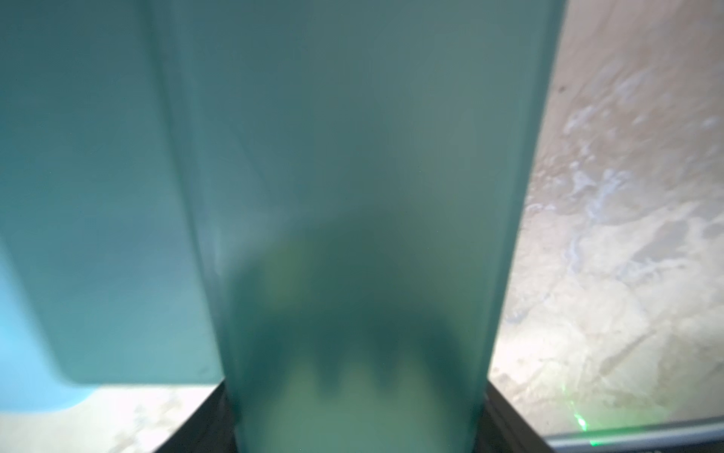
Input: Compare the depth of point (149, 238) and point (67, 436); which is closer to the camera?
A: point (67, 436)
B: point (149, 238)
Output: B
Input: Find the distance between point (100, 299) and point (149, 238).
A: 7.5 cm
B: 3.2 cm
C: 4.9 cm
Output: B
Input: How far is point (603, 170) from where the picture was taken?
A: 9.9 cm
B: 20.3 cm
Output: A
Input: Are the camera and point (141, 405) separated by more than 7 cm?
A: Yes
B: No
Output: A
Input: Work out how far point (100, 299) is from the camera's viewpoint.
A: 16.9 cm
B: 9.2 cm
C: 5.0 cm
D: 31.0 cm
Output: B
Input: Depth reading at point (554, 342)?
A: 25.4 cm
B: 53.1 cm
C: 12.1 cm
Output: C
